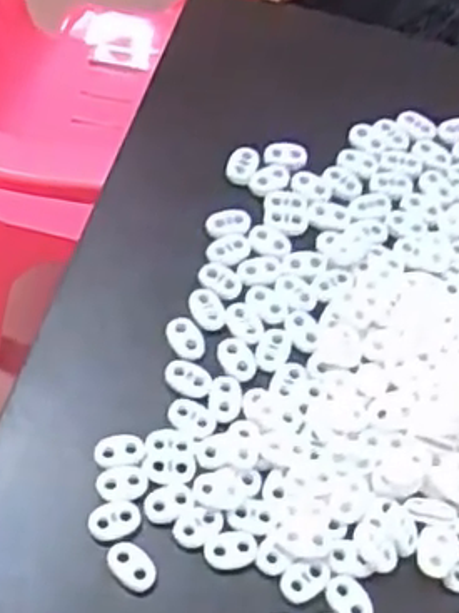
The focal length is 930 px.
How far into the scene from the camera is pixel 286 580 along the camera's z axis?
38.6 cm

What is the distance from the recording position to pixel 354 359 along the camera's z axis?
0.44 metres

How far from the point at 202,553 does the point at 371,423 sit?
0.313 feet

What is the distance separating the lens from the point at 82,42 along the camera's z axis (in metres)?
1.25

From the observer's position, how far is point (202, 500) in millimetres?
397

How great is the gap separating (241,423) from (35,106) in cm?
82.1

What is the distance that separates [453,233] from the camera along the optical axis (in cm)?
49.0

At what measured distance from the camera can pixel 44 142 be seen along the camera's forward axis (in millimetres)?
1112

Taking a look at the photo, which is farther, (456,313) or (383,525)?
(456,313)

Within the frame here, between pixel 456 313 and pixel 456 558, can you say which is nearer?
pixel 456 558

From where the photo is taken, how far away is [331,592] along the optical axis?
38.6 centimetres

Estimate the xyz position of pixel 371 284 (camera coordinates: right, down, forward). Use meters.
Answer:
(0.068, -0.010, 0.464)

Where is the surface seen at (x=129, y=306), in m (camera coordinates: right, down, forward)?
(-0.050, 0.000, 0.459)

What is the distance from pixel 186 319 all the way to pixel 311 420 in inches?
3.04

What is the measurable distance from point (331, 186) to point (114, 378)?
0.16 meters

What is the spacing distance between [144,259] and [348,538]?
0.18m

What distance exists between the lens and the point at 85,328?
45.3cm

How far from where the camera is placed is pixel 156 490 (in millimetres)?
399

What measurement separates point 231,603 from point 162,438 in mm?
79

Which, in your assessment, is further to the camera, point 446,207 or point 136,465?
point 446,207

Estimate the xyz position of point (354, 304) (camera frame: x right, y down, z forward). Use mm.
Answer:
(59, 0, 456)
